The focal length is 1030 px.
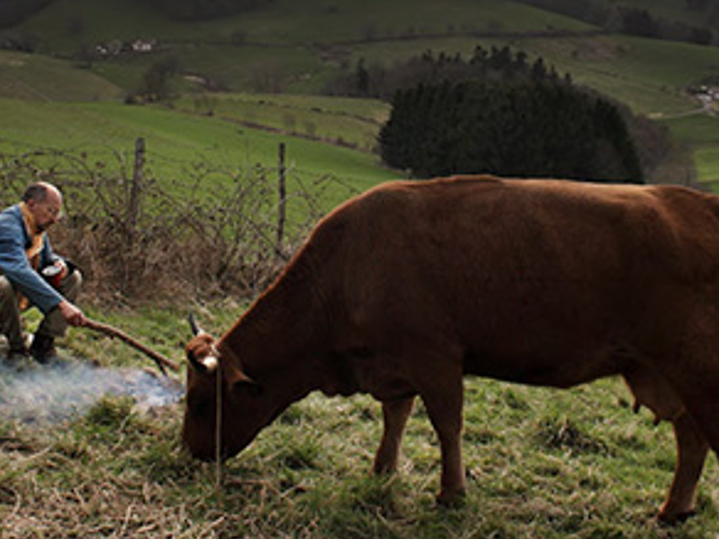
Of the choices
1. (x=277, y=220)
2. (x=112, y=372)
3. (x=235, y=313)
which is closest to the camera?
(x=112, y=372)

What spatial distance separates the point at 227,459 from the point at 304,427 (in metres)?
1.41

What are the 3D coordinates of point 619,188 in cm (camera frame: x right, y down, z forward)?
(184, -59, 747)

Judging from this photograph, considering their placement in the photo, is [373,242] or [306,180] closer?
[373,242]

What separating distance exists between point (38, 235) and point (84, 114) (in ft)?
180

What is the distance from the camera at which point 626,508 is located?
7.74 metres

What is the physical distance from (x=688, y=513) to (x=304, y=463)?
9.01 ft

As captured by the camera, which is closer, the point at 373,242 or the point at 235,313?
the point at 373,242

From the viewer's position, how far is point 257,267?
15.0m

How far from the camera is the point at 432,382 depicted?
7163mm

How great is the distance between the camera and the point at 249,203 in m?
16.1

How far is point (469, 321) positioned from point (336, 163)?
6048 cm

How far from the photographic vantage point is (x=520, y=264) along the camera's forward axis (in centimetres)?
704

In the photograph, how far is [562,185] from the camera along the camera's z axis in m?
7.39

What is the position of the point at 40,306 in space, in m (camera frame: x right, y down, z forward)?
(-2.69, 0.31, 8.59)

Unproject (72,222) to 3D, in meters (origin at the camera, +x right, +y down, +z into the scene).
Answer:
(-3.79, -0.61, 13.39)

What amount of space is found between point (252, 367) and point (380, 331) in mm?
1032

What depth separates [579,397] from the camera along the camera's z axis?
11.2m

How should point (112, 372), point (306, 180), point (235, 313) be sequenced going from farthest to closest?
1. point (306, 180)
2. point (235, 313)
3. point (112, 372)

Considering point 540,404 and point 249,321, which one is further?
point 540,404

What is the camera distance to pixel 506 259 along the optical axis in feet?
23.2

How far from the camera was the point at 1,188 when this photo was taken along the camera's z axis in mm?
13911

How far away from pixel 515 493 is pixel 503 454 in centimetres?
95
